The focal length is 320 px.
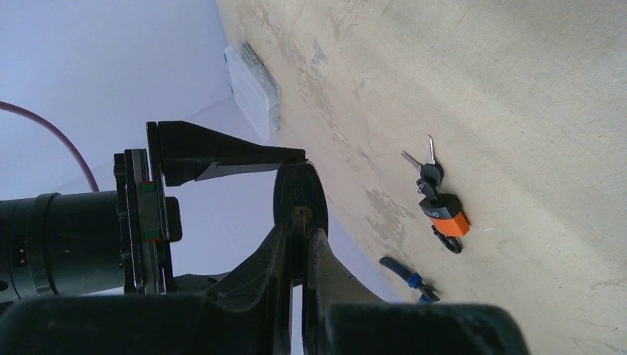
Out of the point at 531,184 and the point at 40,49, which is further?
the point at 40,49

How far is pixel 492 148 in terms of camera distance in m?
0.257

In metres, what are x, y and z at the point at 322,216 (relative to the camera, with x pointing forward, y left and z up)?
(0.170, -0.002, -0.019)

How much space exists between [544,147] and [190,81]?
31.58 inches

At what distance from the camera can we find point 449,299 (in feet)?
1.593

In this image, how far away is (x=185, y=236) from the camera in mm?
769

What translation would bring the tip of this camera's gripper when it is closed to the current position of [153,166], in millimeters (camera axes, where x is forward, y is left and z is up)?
(10, 74, 31)

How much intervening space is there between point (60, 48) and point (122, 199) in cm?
61.0

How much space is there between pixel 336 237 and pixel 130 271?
63.1 centimetres

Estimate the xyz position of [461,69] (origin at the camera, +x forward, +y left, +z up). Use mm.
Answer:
(242, -109, 84)

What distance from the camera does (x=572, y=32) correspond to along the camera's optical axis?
0.169m

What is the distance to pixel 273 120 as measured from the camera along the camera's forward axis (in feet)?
2.250

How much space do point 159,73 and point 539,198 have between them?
0.782 m

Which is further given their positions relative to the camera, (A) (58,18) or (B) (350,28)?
(A) (58,18)

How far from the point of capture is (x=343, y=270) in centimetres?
9.0

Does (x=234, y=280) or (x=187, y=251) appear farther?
(x=187, y=251)

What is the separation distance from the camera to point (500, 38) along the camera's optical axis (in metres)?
0.203

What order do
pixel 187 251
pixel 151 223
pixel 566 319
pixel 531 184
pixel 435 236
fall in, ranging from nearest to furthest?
pixel 151 223, pixel 531 184, pixel 566 319, pixel 435 236, pixel 187 251

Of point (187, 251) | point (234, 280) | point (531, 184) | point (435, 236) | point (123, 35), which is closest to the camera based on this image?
point (234, 280)

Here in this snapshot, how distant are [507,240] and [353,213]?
35.8 centimetres

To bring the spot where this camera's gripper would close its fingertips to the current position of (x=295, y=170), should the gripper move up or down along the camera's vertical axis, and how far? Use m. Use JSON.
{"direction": "up", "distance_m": 0.030}

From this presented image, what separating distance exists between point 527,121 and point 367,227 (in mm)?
424

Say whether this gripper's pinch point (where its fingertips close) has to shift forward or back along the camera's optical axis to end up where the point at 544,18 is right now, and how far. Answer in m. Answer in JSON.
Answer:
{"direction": "forward", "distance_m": 0.028}

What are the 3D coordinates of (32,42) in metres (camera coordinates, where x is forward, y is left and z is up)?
(0.541, 0.492, 0.236)

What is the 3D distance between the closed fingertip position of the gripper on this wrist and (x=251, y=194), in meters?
0.691

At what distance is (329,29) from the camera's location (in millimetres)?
359

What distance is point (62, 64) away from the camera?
595 mm
